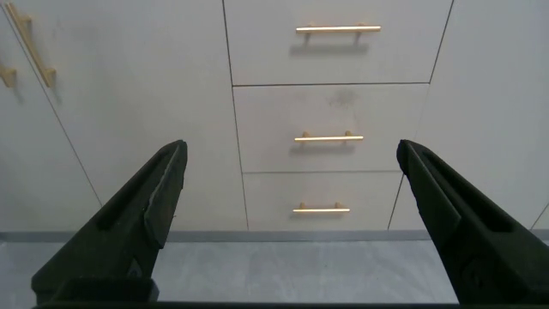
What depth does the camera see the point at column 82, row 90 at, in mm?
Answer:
about 569 millimeters
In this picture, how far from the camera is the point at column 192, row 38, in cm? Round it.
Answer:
about 51 centimeters
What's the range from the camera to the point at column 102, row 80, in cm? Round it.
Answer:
about 56 centimeters
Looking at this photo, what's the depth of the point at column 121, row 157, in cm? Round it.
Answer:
about 66 centimeters
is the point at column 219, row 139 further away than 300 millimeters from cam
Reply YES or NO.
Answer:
YES
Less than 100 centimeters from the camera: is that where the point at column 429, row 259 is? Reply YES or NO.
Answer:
YES
